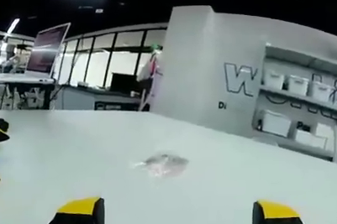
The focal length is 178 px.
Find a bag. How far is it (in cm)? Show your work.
Location: (161, 163)
Endpoints: (134, 164), (187, 164)
Size in the image = 187 - 134 = 53 px
Actual size ≈ 11.5 cm
Distance from the camera = focal length · actual size / size in the image = 178 · 11.5 / 53 = 38.6 cm
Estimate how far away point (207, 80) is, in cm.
275.5
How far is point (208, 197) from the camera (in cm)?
27.8
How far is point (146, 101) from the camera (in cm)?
283.4
